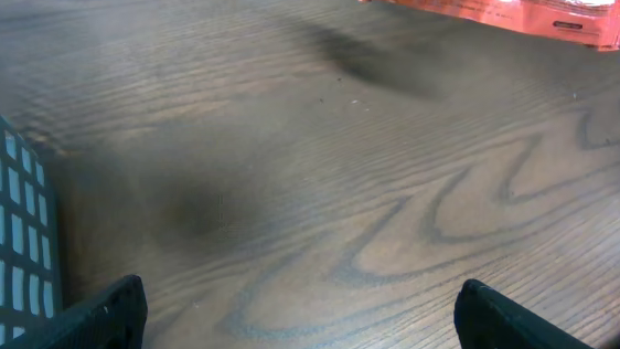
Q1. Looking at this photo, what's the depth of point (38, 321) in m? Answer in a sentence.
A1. The camera's distance to point (38, 321) comes out to 0.228 metres.

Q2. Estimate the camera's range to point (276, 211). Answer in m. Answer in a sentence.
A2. From where the picture was taken, point (276, 211) is about 0.352 metres away.

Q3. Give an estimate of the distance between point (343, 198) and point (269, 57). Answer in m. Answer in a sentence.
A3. Between point (343, 198) and point (269, 57), the distance is 0.198 metres.

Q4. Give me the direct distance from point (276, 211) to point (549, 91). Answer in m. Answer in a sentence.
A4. The straight-line distance between point (276, 211) and point (549, 91) is 0.395 metres.

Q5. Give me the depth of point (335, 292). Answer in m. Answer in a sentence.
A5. The range from the camera to point (335, 292) is 0.327 metres.

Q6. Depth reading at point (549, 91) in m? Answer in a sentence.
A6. From where the picture was taken, point (549, 91) is about 0.471 metres away.

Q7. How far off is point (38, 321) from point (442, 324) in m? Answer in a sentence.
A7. From point (442, 324) to point (38, 321) it is 0.317 metres.

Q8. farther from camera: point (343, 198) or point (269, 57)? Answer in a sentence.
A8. Of point (343, 198) and point (269, 57), the one sitting further away is point (269, 57).

